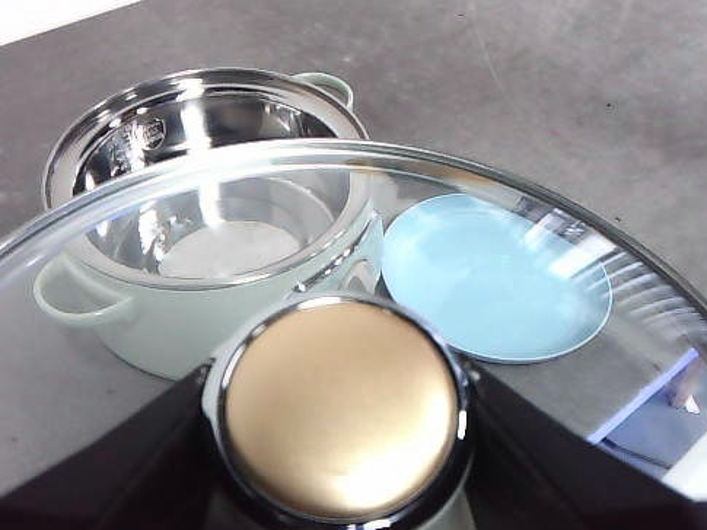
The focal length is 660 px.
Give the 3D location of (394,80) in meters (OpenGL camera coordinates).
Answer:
(0.048, 0.217, -0.774)

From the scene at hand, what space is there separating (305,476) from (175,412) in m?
0.025

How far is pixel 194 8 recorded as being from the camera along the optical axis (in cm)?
87.3

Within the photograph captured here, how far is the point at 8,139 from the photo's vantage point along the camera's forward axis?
694mm

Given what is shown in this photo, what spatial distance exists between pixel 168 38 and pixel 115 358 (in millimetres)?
496

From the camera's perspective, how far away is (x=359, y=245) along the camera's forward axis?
42.5 centimetres

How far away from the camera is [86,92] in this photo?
748 millimetres

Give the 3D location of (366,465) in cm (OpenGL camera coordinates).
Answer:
(0.2, -2.8, -9.3)

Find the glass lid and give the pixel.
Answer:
[80,259]

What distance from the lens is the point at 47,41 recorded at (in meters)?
0.816

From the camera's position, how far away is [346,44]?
82.0cm

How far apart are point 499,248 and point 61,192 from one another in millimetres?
343

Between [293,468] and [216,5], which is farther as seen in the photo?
[216,5]

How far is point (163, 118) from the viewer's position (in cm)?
54.1

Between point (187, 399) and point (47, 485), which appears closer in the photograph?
point (47, 485)

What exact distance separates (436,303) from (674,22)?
58.1 centimetres

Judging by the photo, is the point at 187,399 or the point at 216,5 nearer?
the point at 187,399

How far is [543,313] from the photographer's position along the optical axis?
0.539m

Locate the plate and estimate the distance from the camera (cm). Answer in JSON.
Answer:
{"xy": [502, 284], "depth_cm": 55.0}
